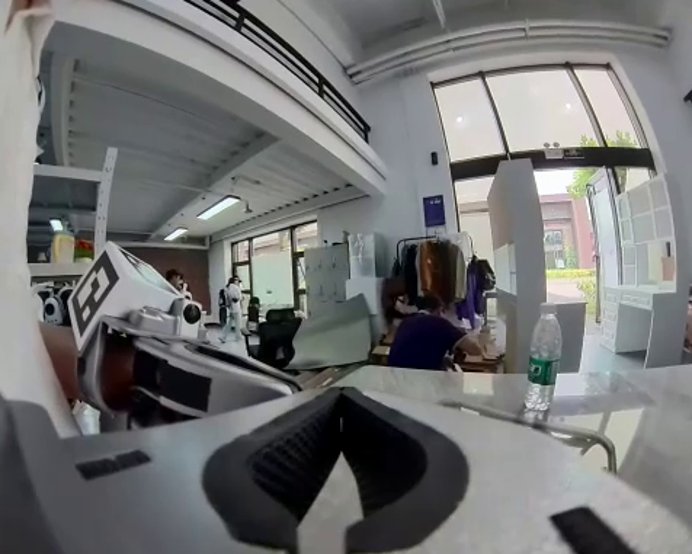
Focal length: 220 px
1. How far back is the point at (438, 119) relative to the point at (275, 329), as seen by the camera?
0.64 meters.
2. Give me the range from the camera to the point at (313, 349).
3.07 meters.
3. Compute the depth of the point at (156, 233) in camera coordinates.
4.07 meters.
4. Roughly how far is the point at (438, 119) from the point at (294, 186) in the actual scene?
2.64 meters.
